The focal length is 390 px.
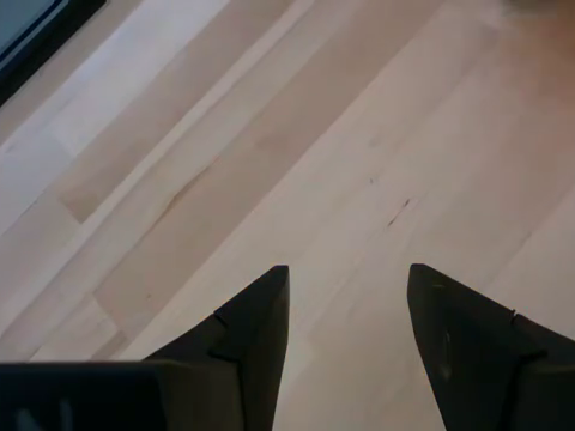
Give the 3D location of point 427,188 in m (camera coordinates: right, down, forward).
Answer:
(0.087, -0.017, 0.236)

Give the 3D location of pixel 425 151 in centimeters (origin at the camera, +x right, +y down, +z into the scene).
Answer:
(8.8, -4.1, 24.2)

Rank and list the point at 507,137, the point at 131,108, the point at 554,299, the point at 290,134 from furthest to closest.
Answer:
the point at 131,108 > the point at 290,134 > the point at 507,137 > the point at 554,299

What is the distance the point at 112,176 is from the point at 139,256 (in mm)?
69

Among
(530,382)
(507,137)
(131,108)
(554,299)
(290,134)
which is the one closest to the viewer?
(530,382)

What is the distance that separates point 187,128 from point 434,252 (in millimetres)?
194

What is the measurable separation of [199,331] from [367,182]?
19.5 cm

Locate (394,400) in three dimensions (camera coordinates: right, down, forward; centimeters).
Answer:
(5.9, 10.2, 20.8)

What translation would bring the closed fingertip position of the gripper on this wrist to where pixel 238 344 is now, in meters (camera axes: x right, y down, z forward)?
(-0.025, 0.001, -0.045)

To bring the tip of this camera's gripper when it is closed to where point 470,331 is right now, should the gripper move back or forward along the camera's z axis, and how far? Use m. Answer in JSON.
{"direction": "back", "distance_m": 0.042}

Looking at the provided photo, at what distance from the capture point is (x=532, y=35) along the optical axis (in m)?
0.24

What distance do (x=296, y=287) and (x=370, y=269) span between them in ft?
0.15

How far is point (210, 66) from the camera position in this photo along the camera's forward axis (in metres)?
0.30

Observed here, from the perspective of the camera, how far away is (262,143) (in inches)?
10.73

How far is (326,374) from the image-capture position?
0.727ft

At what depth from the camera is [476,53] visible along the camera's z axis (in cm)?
25.1

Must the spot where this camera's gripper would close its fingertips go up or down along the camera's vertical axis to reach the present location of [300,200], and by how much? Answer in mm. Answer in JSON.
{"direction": "up", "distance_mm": 30}

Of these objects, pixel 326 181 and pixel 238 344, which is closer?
pixel 238 344

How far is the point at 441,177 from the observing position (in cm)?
23.5

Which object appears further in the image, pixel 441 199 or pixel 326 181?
pixel 326 181

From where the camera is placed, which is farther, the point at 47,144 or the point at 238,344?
the point at 47,144

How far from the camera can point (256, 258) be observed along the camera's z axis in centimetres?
25.1

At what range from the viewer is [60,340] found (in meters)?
0.27

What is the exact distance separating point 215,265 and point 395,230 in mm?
118

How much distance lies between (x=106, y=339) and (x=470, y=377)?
0.833 ft

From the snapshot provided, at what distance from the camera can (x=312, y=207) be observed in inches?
9.88

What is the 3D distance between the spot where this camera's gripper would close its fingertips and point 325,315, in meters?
0.13
